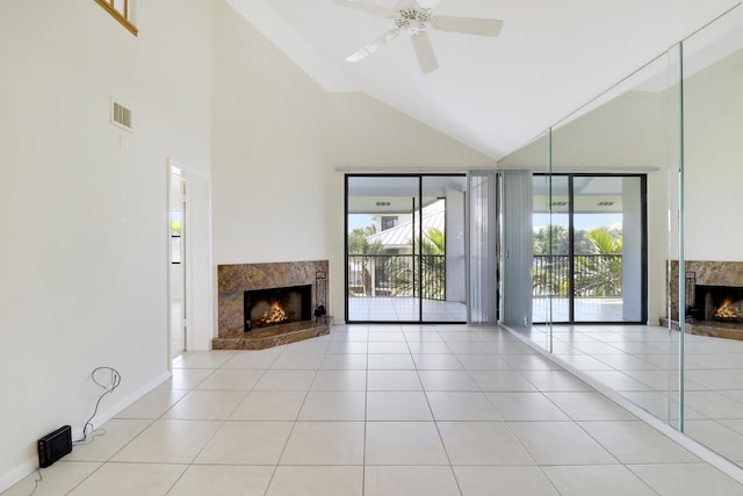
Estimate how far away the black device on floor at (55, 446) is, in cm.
205.5
